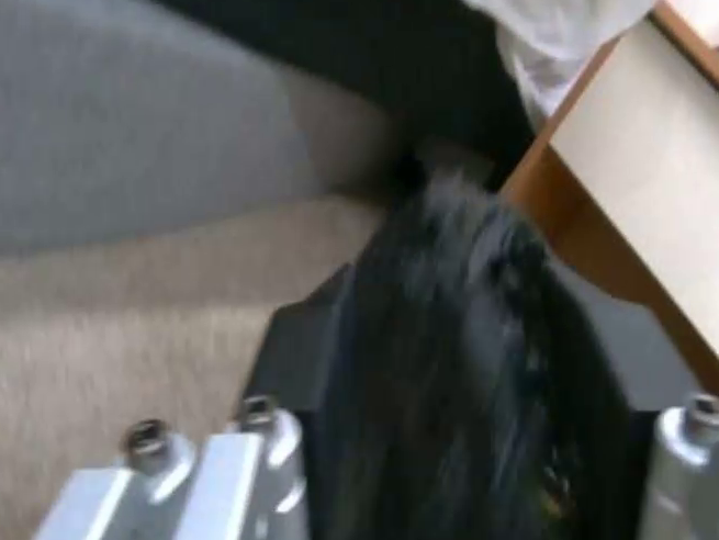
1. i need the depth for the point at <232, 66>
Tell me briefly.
0.448 metres from the camera.
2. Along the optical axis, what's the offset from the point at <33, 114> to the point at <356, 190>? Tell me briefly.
Around 0.556 metres deeper.
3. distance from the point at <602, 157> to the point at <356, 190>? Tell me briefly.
Approximately 0.412 metres.
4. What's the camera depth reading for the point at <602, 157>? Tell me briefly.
Around 0.615 metres.
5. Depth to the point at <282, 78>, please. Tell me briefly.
I'd estimate 0.508 metres.
